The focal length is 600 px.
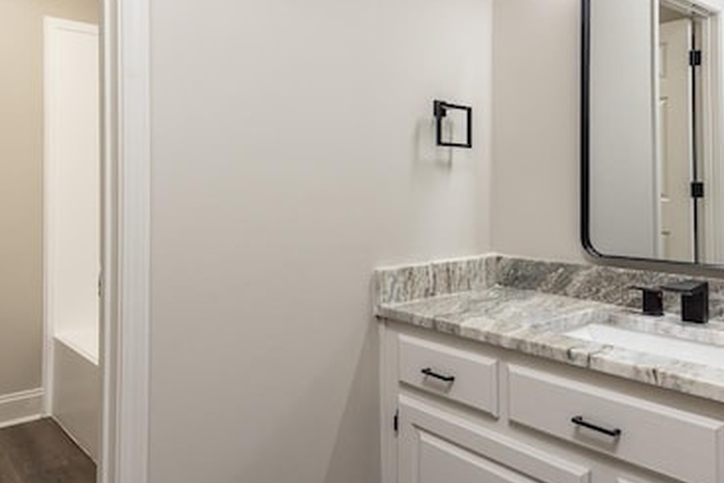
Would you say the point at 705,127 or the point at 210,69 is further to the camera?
the point at 705,127

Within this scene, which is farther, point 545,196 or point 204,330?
point 545,196

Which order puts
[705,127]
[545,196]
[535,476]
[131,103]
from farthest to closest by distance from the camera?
[545,196] > [705,127] > [535,476] > [131,103]

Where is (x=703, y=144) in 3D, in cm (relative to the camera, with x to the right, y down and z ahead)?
(90, -26, 166)

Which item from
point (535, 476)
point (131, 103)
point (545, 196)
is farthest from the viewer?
point (545, 196)

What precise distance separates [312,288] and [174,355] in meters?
0.40

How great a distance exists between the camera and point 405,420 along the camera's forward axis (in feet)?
5.45

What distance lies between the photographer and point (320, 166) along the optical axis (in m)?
1.53

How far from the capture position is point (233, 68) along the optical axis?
134 cm

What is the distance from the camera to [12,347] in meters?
2.68

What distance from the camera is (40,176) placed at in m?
2.70

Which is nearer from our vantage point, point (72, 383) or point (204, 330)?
point (204, 330)

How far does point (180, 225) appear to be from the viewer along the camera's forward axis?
1273mm

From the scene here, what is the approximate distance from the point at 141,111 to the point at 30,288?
6.42ft

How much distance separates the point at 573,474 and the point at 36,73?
268 cm

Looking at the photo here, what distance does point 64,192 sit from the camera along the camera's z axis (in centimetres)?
277

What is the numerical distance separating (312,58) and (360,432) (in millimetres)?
1020

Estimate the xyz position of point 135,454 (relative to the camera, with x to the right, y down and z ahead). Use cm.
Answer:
(-48, 44, 123)

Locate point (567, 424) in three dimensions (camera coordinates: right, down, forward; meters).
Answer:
(0.43, 0.39, 1.32)

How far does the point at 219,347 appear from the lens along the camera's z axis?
1366mm

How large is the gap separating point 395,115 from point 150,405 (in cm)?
100

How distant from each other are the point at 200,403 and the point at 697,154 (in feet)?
4.70

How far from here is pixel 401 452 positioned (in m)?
1.68
